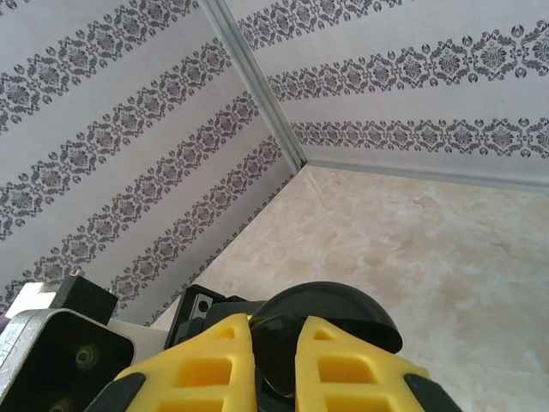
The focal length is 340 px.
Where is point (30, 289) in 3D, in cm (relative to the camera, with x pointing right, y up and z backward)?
(-10.8, -3.5, -14.7)

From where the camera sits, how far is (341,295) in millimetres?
100

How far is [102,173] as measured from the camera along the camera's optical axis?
0.669 m

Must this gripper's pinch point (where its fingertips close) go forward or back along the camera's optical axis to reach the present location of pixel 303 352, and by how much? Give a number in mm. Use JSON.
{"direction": "back", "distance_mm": 21}

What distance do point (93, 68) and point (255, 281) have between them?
0.506 m

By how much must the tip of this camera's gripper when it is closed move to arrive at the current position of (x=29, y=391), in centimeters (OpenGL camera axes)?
(-7.6, -2.1, -1.0)

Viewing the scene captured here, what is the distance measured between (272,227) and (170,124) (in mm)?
320

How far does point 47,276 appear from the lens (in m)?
0.641

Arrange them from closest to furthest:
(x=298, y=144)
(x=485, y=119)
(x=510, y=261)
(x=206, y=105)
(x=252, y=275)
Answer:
(x=510, y=261)
(x=485, y=119)
(x=252, y=275)
(x=206, y=105)
(x=298, y=144)

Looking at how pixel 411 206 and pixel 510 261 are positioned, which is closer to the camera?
pixel 510 261

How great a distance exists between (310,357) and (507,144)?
1.952ft

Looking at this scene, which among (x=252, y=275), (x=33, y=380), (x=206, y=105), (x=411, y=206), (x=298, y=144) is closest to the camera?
(x=33, y=380)

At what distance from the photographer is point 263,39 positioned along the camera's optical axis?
2.398 feet

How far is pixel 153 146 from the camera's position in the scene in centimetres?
71.9

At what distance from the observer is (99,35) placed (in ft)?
2.032

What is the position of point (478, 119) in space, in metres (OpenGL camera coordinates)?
(0.323, 0.143, -0.531)

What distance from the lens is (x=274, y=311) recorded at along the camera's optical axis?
0.104 metres

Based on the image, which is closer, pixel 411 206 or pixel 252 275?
pixel 411 206

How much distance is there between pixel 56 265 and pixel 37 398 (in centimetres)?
64.8

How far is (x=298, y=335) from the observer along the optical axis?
0.085m

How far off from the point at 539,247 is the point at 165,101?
27.71 inches

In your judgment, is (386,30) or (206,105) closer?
(386,30)

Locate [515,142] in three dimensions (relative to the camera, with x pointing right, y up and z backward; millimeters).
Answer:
(372, 103, -514)

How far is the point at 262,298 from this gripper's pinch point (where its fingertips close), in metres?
0.543

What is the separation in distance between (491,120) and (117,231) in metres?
0.716

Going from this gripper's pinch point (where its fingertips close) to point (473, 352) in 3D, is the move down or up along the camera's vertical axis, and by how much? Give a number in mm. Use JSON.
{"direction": "down", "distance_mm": 132}

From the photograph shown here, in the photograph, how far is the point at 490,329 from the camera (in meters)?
0.401
